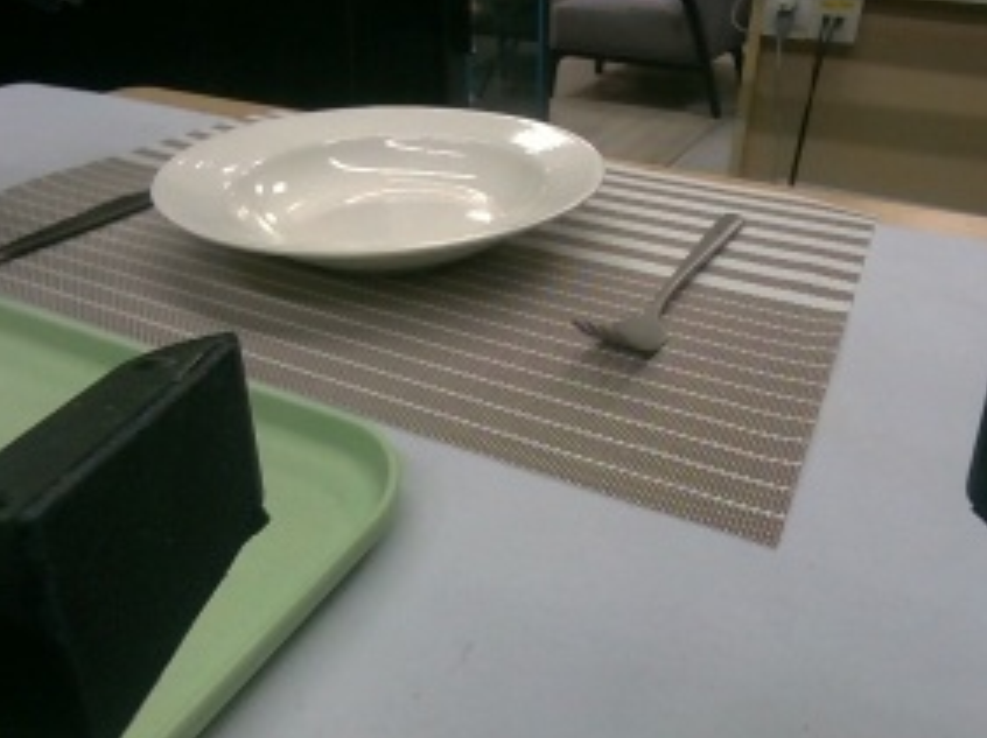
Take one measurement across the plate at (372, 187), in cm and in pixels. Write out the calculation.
Physical size ≈ 20.0 cm
Edge pixels: (152, 188), (593, 188)
Size in pixels = 593 - 152 = 441 px
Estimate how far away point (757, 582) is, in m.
0.203
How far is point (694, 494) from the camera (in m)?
0.232
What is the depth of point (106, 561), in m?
0.065
